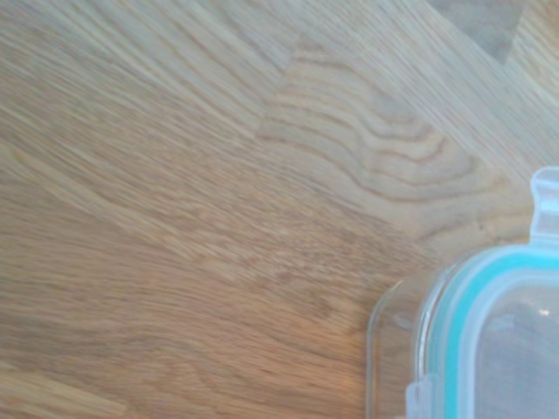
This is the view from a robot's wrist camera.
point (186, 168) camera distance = 18.4 centimeters
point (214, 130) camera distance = 18.9 centimeters
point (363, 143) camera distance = 21.8 centimeters
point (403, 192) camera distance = 22.5 centimeters
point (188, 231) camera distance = 18.2 centimeters
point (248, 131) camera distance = 19.5 centimeters
